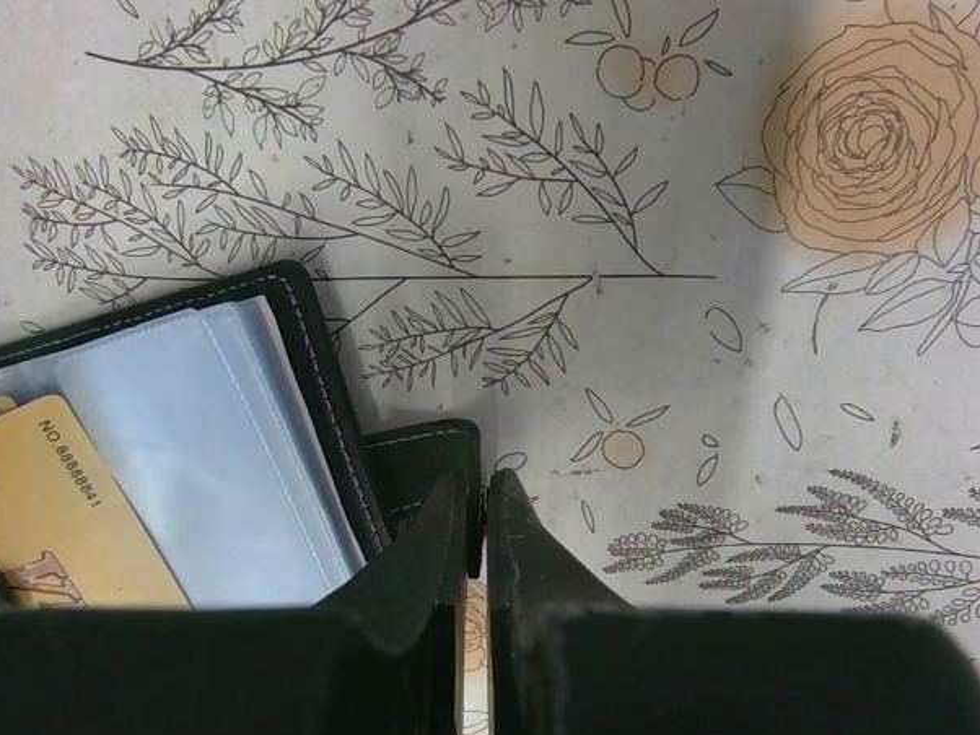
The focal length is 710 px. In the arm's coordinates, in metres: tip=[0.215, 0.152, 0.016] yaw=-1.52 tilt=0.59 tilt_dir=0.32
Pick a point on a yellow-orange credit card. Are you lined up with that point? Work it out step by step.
Yellow-orange credit card: at (2, 503)
Where the gripper would land: (489, 459)
Offset right in the picture ≈ -0.119 m
Offset up in the picture ≈ -0.013 m
Picture right, in the arm's axes = (cos(yaw), sin(yaw)) = (cos(-1.52), sin(-1.52)) = (0.051, -0.999)
Picture up, in the arm's axes = (-sin(yaw), cos(yaw)) = (0.999, 0.051)
Move = offset right * picture right + offset up * picture up = -0.119 * (0.051, -0.999) + (-0.013) * (0.999, 0.051) = (-0.019, 0.118) m
Target = tip + move = (0.215, 0.152) + (-0.019, 0.118) = (0.196, 0.270) m
Distance to move = sqrt((-0.019)^2 + 0.118^2) = 0.120 m
Lined up (within 0.02 m)? 0.120 >= 0.02, so no
